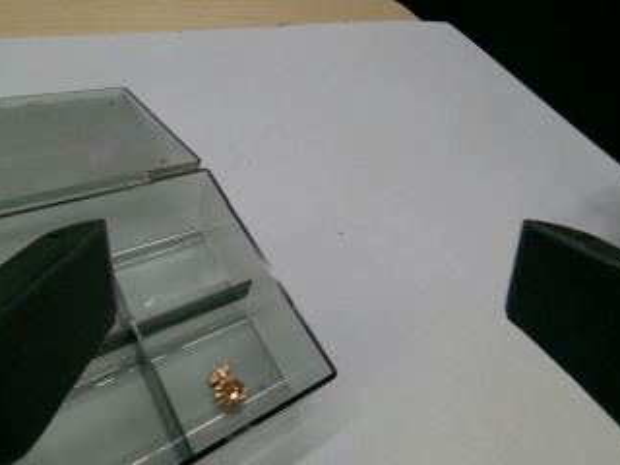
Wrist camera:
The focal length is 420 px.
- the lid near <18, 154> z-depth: 23 cm
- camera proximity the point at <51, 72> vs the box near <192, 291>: the box near <192, 291>
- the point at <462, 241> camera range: 32 cm
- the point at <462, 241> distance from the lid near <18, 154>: 30 cm
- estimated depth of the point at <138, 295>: 21 cm
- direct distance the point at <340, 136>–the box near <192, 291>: 18 cm
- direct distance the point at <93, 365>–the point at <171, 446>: 5 cm
